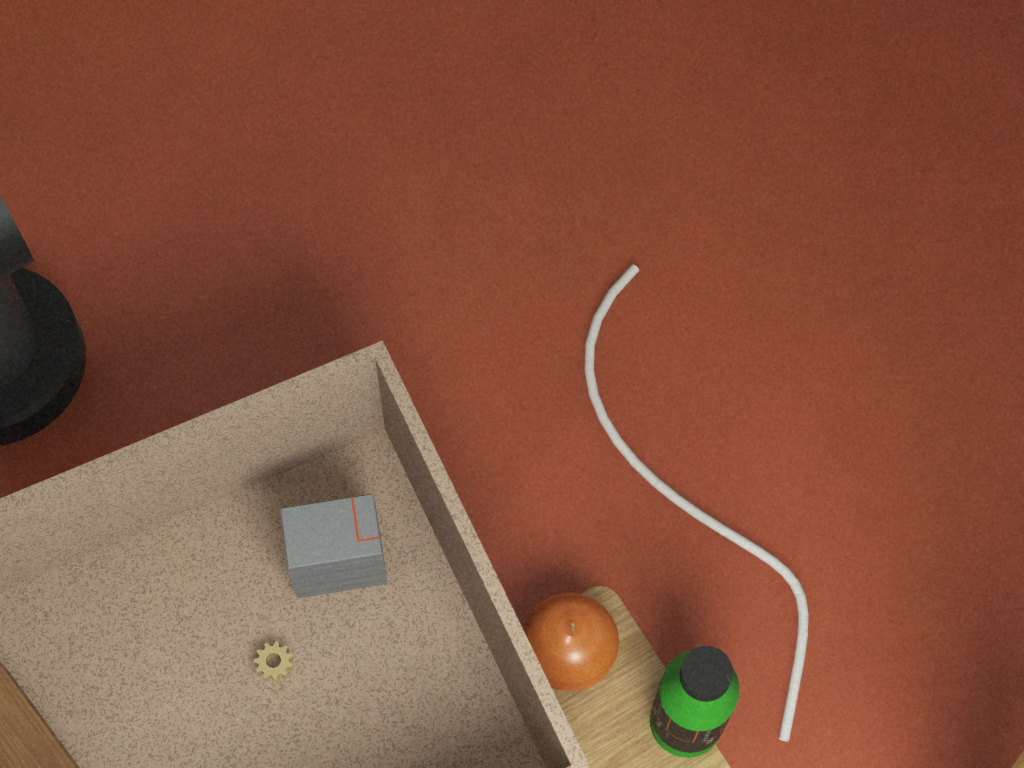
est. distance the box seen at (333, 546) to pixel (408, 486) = 4.0 in
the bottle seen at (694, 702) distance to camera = 41.5 in
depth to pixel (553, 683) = 44.5 in
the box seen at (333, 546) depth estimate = 44.5 in
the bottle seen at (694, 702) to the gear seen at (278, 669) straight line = 10.9 in
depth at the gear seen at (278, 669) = 45.4 in
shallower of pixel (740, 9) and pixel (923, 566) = pixel (923, 566)
